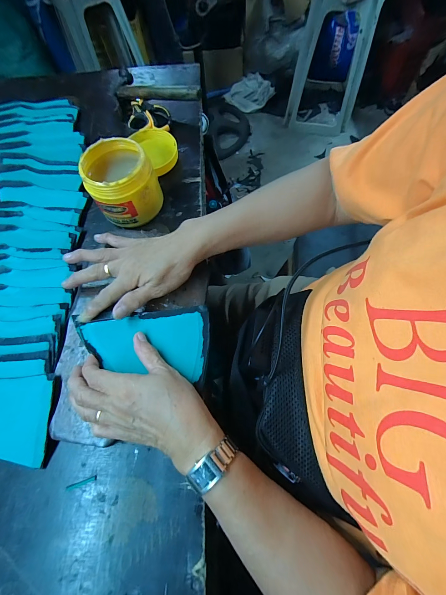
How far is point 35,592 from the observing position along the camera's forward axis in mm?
248

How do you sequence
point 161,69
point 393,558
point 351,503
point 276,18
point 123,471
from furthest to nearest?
point 276,18
point 161,69
point 123,471
point 351,503
point 393,558

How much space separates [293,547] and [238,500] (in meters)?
0.055

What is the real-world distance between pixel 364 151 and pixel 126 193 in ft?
0.913

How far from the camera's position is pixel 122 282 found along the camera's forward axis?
0.312 metres

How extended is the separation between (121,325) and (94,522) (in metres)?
0.200

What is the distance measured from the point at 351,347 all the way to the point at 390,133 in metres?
0.199

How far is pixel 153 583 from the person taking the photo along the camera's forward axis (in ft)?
0.810

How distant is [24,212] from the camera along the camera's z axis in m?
0.418

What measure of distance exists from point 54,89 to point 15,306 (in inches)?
19.74

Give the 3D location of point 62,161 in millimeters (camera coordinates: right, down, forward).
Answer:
(-279, -236, 459)

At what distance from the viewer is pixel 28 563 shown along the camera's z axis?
258mm

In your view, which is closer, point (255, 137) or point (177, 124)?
point (177, 124)

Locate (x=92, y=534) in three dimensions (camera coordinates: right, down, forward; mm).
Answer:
(-130, 235, 263)

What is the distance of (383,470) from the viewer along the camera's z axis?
0.168 meters

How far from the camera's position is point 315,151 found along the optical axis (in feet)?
4.554

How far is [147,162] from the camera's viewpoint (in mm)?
347

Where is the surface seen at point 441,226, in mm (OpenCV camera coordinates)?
(148, -48, 180)

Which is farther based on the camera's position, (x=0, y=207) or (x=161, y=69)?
(x=161, y=69)

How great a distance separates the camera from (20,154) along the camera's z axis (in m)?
0.468

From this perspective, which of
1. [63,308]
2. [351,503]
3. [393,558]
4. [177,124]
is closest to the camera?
[393,558]

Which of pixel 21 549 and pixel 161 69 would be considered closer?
pixel 21 549

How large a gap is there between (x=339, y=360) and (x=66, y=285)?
32.0 centimetres
